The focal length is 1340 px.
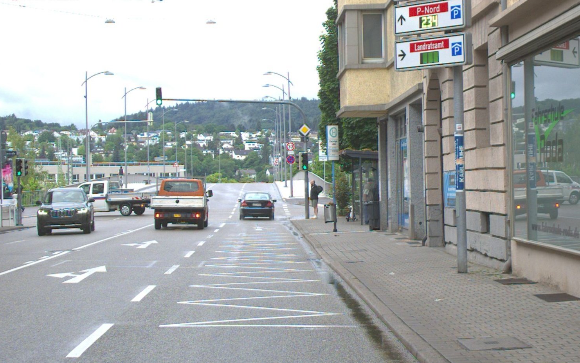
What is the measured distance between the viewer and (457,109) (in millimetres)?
26982

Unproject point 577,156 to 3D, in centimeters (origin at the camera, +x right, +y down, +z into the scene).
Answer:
(351, -31, 1644)

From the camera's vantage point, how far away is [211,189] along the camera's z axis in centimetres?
5207

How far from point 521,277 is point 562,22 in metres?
4.68

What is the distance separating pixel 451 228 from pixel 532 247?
10.6 metres

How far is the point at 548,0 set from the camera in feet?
55.9

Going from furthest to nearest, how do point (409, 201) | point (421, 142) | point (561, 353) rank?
1. point (409, 201)
2. point (421, 142)
3. point (561, 353)

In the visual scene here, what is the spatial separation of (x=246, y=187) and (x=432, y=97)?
110 feet

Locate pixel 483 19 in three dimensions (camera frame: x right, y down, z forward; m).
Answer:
(3.29, -2.73, 22.86)

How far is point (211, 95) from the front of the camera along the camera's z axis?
63772 mm

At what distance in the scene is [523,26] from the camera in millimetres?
19745

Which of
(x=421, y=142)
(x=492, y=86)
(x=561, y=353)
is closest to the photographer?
(x=561, y=353)

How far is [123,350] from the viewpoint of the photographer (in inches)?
524

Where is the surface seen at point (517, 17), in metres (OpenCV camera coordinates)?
(3.46, -2.48, 20.49)

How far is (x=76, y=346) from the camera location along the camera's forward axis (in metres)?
13.6

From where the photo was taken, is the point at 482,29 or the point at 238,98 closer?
the point at 482,29

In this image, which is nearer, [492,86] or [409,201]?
[492,86]

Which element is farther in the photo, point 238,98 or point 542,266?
point 238,98

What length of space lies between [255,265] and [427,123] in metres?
8.32

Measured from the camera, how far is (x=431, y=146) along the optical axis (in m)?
33.8

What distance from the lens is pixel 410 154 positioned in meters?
38.3

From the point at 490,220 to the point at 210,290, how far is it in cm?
543

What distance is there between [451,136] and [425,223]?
4.08 m
